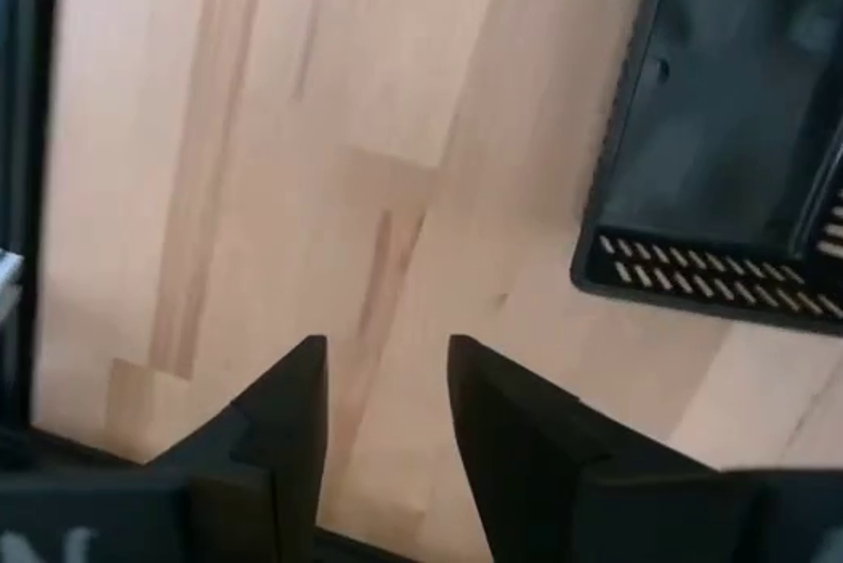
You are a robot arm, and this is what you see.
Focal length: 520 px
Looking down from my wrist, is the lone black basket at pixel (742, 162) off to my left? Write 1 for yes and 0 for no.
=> 0
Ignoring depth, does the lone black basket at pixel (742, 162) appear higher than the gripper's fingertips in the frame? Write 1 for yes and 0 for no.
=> 1
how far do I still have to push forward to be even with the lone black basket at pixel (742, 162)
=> 4.4 inches
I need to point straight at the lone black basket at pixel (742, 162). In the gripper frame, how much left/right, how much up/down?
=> 5.7 inches to the right; 1.0 inches up
